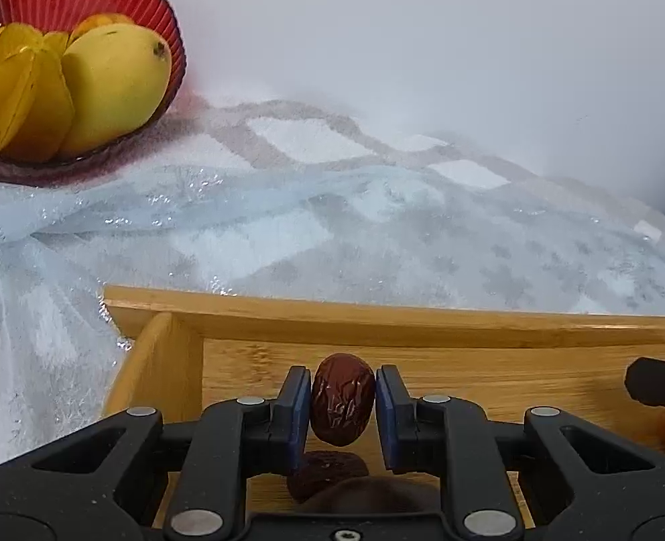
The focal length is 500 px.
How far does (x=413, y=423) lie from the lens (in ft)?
0.342

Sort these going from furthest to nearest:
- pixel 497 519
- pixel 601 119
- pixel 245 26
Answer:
pixel 601 119 → pixel 245 26 → pixel 497 519

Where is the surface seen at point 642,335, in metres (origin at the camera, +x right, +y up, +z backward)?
(0.200, -0.044, -0.277)

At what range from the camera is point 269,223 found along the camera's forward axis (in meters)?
0.300

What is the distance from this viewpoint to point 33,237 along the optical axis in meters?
0.226

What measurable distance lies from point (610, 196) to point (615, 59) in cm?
17.4

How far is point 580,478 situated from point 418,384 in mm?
156

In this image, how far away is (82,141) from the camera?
287 mm

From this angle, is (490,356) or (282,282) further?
(282,282)

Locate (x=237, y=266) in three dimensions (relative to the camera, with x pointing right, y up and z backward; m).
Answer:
(-0.051, 0.002, -0.266)

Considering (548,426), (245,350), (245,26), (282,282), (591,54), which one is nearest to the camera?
(548,426)

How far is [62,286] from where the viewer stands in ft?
0.703

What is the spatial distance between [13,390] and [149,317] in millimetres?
69

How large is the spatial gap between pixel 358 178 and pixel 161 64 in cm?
16.6

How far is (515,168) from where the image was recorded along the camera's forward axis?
1.766 ft

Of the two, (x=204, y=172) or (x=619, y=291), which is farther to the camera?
(x=619, y=291)

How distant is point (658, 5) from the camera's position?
440 mm

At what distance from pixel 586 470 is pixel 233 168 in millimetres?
318

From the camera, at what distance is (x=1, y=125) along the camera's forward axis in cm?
24.3

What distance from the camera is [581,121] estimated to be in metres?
0.547

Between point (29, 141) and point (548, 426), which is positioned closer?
point (548, 426)

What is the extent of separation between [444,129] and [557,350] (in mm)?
352

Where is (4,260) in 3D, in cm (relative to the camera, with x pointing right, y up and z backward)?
(-16.4, 0.4, -21.1)
